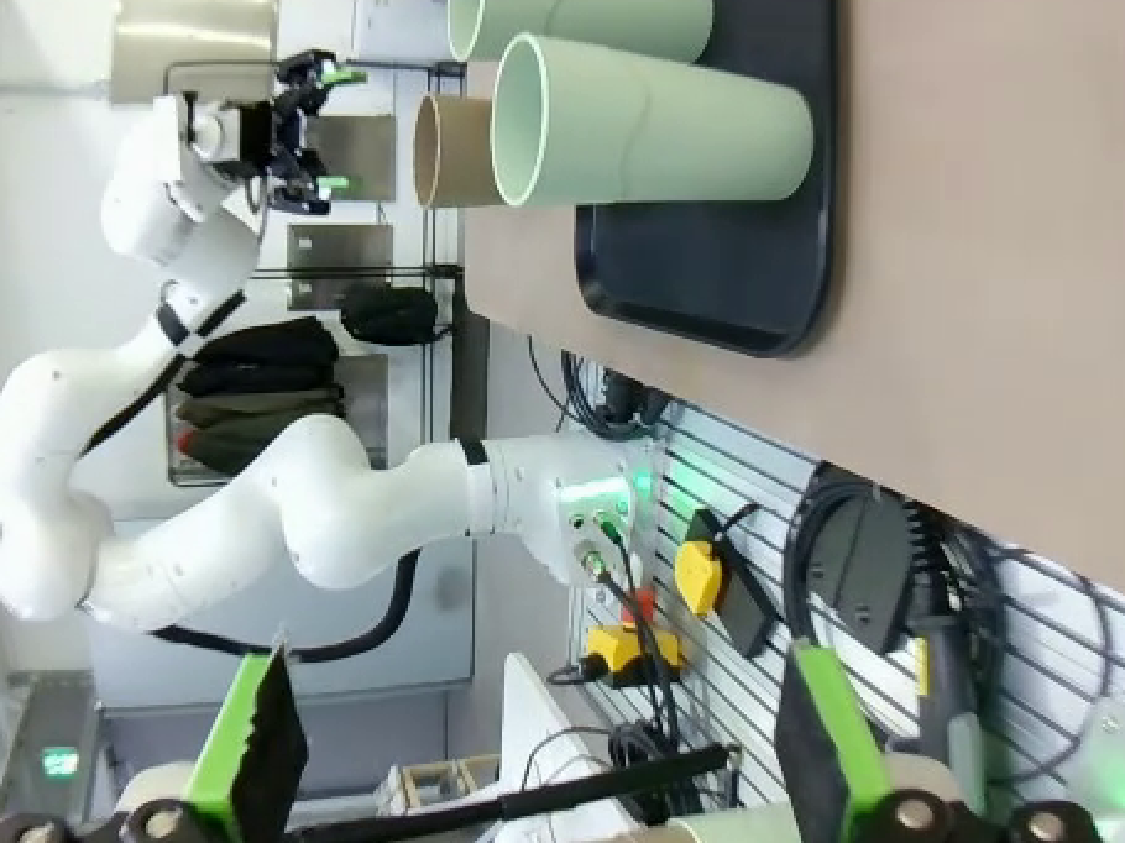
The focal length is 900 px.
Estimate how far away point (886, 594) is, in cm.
60.0
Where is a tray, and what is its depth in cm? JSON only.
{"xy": [733, 275], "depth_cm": 54.2}
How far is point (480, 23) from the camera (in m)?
0.488
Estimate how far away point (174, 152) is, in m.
0.748
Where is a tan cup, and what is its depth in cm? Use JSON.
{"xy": [451, 144], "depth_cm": 59.4}
